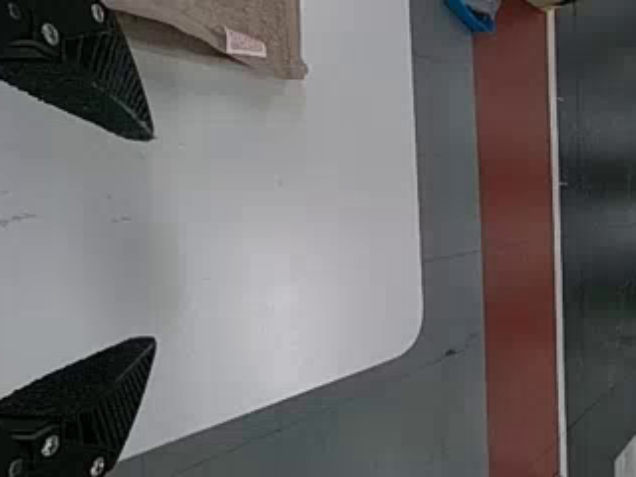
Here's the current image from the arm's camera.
Depth to the label at column 245, row 44, please. Use centimeters.
=> Approx. 27cm.
Which one is more in the foreground, the spot at pixel column 171, row 183 or the spot at pixel column 503, row 169?
=> The spot at pixel column 171, row 183.
Give an estimate of the distance between the spot at pixel column 213, row 122 and the label at column 245, row 44. Use centimeters.
=> Approx. 5cm.
What is the depth value of the spot at pixel column 571, row 360, in centimeters?
=> Approx. 275cm.
What's the additional depth of the spot at pixel column 551, row 394 compared with the spot at pixel column 430, row 177, in centimeters?
=> Approx. 79cm.
Compared with the spot at pixel column 213, row 122, is the spot at pixel column 505, row 94 closer to the camera? True or false?
=> False.
